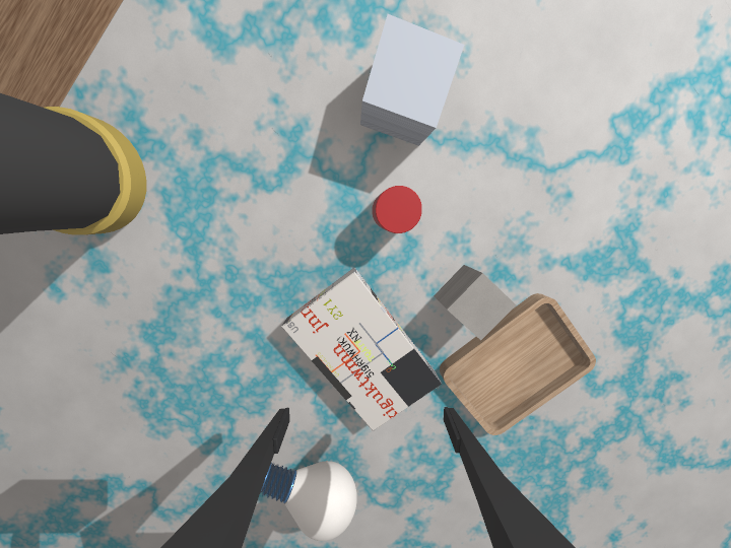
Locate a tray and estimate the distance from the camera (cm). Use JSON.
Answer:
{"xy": [518, 364], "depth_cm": 27.6}

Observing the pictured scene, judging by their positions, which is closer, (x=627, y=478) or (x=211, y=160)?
(x=211, y=160)

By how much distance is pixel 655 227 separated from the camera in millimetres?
259

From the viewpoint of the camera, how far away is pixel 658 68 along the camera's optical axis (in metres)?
0.233

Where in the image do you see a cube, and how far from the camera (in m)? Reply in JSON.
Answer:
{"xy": [474, 300], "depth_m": 0.224}

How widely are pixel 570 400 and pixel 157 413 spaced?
0.398 m

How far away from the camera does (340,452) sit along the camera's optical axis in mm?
290

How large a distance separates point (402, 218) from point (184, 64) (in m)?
0.200

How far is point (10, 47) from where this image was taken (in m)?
0.757

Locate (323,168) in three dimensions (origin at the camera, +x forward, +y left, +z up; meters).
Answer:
(0.237, 0.034, 0.085)

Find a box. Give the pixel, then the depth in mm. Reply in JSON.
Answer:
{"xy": [361, 350], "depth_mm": 246}

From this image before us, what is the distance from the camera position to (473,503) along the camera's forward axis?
12.20 inches

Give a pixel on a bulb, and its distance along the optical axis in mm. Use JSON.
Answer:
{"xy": [315, 497], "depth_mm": 244}

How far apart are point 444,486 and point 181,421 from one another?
27.0 cm

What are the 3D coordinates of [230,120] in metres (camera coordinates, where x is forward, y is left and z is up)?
(0.227, 0.105, 0.120)

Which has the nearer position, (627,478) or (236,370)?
(236,370)

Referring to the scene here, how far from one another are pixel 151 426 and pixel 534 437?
37.5cm

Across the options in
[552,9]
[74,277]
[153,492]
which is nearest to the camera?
[552,9]

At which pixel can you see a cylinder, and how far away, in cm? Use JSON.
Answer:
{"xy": [397, 209], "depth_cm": 20.7}

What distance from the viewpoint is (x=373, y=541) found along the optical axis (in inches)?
12.37

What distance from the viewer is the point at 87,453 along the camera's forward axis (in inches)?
10.98

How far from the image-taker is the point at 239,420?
27.9 centimetres
